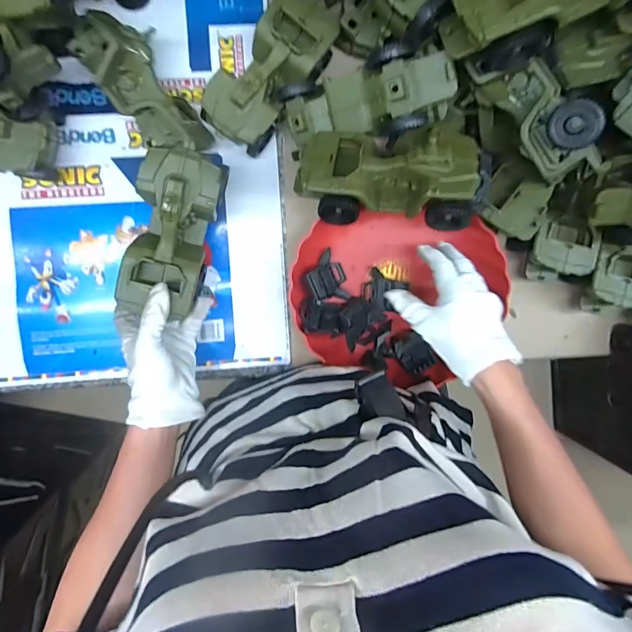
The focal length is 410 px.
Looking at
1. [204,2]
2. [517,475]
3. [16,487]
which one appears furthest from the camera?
[16,487]

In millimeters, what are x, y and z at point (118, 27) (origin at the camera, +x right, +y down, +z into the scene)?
(-208, -303, 398)

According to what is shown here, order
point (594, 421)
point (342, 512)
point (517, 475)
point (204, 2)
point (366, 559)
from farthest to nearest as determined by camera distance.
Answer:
point (594, 421)
point (204, 2)
point (517, 475)
point (342, 512)
point (366, 559)

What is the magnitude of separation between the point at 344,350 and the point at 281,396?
120mm

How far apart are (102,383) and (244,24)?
48.2 centimetres

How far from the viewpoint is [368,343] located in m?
0.521

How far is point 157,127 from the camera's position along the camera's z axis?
42.7cm

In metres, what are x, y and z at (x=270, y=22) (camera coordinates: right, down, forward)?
(-0.050, -0.320, 0.416)

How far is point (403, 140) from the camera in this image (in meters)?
0.452

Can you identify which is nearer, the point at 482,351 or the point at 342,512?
the point at 342,512

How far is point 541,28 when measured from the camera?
1.068ft

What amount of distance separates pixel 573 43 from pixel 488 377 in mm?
347

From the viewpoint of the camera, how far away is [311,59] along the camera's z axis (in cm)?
42.7

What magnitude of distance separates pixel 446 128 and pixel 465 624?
434mm

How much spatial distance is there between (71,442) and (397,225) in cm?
101.2

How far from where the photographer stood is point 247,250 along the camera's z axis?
0.513 m

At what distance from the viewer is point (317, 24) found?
1.364ft

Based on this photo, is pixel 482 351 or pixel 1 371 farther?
pixel 1 371

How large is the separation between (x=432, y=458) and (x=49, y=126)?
1.633ft

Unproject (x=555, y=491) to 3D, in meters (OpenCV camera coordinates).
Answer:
(0.200, 0.144, 0.367)

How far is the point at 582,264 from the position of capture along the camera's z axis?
0.478 metres

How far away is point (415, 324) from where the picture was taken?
0.432 m

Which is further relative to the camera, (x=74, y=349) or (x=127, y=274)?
(x=74, y=349)
